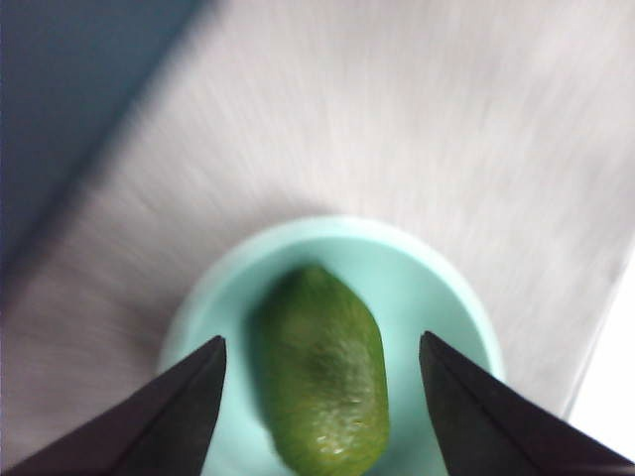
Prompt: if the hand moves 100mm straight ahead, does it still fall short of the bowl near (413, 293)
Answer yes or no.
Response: No.

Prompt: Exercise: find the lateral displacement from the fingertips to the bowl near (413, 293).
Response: Right by 1.4in.

